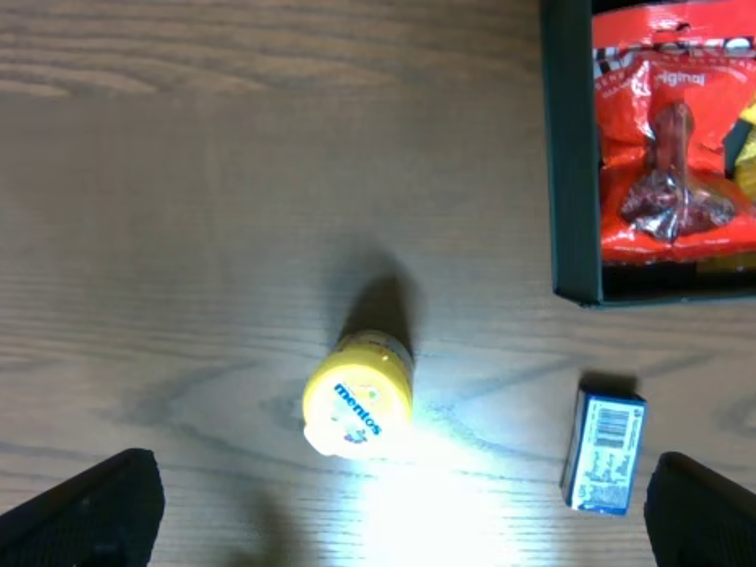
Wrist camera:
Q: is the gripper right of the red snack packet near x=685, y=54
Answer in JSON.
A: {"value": false}
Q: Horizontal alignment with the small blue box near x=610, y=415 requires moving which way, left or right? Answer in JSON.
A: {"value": "right"}
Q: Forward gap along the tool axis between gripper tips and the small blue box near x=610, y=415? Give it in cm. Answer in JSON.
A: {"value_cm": 19.3}
